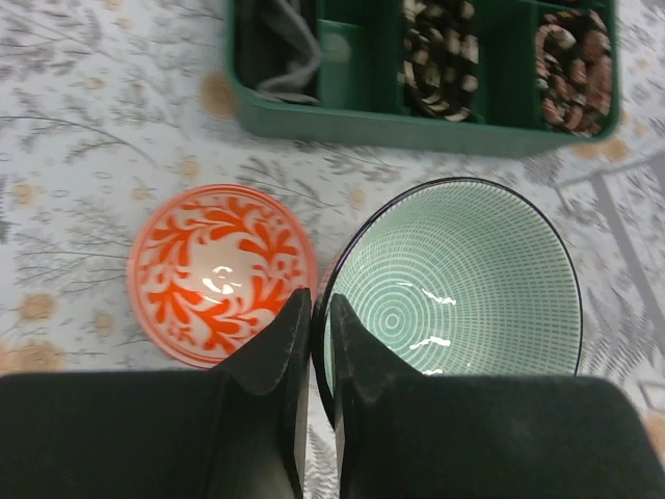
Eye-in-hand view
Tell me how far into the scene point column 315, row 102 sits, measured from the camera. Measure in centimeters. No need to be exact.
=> 27 cm
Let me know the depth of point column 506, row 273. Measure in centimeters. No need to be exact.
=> 17 cm
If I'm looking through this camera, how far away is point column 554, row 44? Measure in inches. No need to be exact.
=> 13 in
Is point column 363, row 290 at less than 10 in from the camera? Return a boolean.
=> True
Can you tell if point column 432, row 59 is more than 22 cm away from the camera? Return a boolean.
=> True
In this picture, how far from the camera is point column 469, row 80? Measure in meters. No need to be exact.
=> 0.30 m
